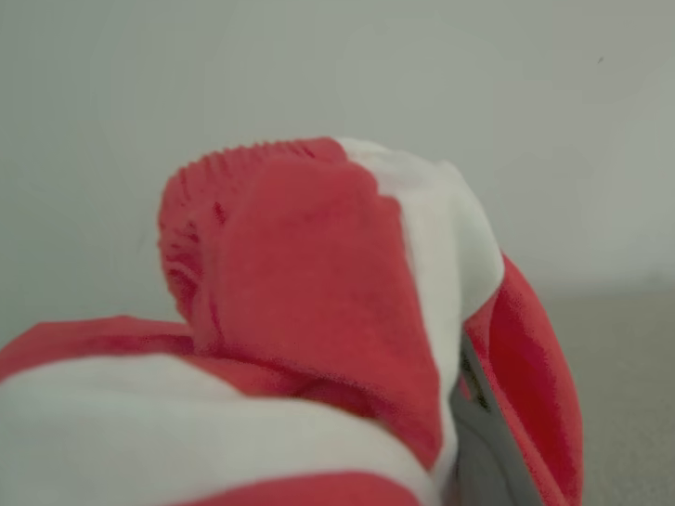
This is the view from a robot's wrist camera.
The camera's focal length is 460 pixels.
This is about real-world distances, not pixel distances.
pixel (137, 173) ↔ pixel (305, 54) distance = 5.1 inches
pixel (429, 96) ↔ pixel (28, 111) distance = 9.6 inches
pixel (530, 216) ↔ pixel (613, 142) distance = 4.1 inches
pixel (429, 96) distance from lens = 13.4 inches
